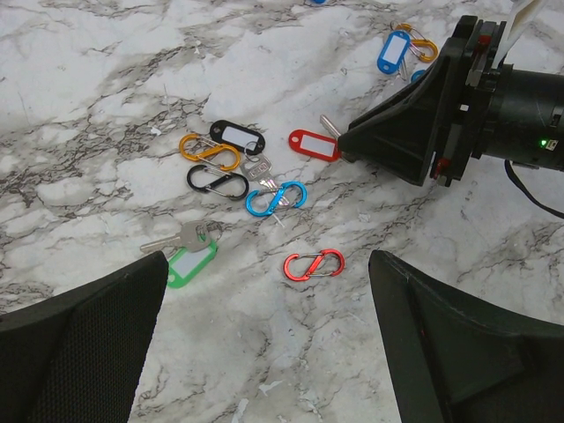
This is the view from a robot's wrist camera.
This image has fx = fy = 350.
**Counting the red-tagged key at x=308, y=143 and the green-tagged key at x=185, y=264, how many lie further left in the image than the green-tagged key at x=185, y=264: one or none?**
None

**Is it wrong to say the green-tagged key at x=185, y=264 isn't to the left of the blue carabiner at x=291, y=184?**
Yes

